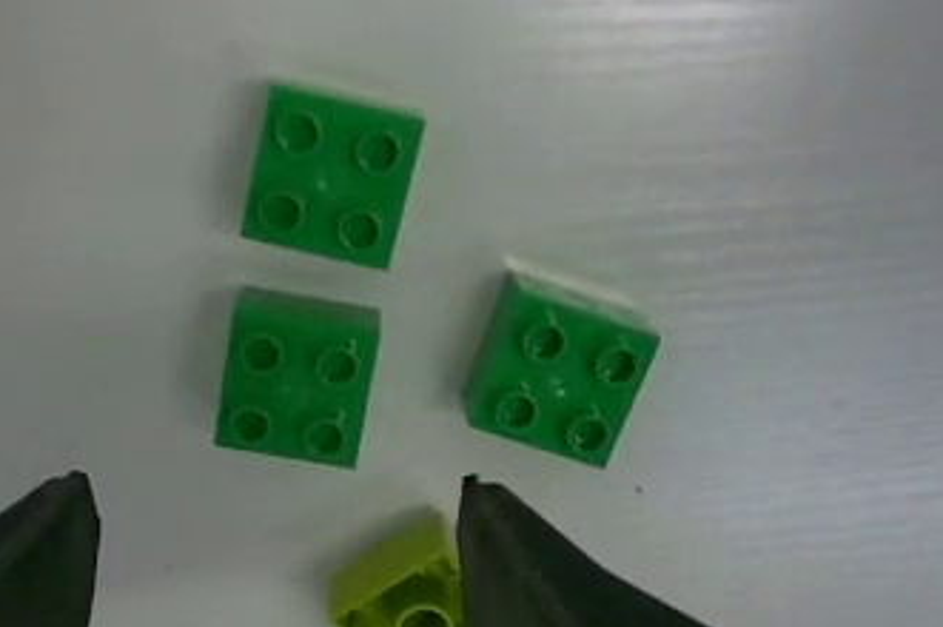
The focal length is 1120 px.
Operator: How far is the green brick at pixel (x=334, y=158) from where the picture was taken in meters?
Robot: ~0.220 metres
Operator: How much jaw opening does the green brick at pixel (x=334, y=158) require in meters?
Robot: ~0.030 metres
